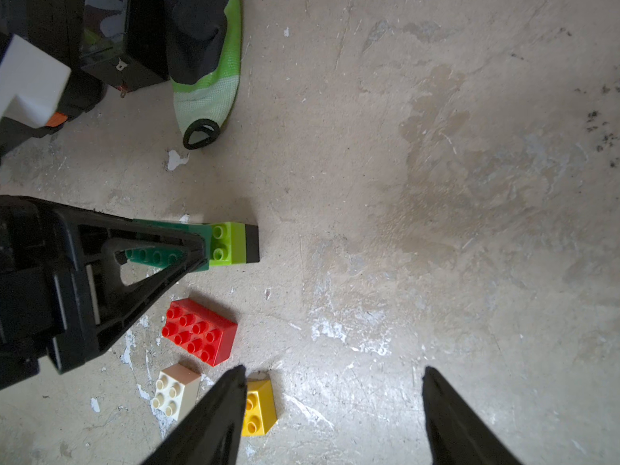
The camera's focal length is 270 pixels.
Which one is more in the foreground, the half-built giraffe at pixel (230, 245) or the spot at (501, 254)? spot at (501, 254)
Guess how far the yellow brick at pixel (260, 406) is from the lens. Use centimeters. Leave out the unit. 22
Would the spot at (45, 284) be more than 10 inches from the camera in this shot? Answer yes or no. no
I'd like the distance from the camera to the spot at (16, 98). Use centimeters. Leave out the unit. 13
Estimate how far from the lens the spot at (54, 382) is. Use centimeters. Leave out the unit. 35
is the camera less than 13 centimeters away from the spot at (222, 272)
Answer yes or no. no
